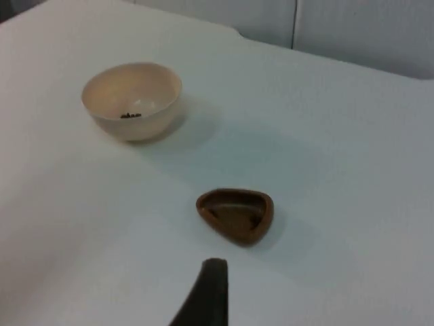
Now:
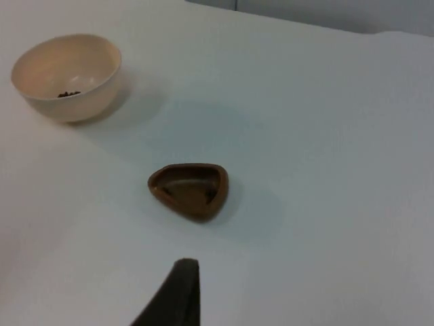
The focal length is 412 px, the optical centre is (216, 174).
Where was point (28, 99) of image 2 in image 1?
[96, 117]
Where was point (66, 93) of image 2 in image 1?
[127, 114]
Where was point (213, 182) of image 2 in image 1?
[260, 209]
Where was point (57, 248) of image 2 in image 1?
[108, 256]
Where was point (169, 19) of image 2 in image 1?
[228, 53]
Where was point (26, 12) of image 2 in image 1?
[98, 39]
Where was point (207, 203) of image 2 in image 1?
[251, 228]
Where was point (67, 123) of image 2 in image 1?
[127, 141]
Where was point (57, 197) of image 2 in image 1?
[112, 209]
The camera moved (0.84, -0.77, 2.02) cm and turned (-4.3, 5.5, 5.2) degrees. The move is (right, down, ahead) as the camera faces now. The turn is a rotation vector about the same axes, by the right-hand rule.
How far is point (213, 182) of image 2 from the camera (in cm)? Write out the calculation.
Match in image 1: (260, 209)
Lens distortion: small
With the camera's turn undone = (260, 209) rotated by (4.3, -5.5, -5.2) degrees = (222, 176)
Disparity in x = 222 - 213 = 9 px, too small to triangulate
Estimated depth ≈ 48.3 cm
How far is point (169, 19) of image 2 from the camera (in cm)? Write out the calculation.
Match in image 1: (228, 53)
Lens distortion: small
With the camera's turn undone = (228, 53) rotated by (4.3, -5.5, -5.2) degrees = (175, 19)
Disparity in x = 175 - 169 = 6 px, too small to triangulate
Estimated depth ≈ 75.6 cm
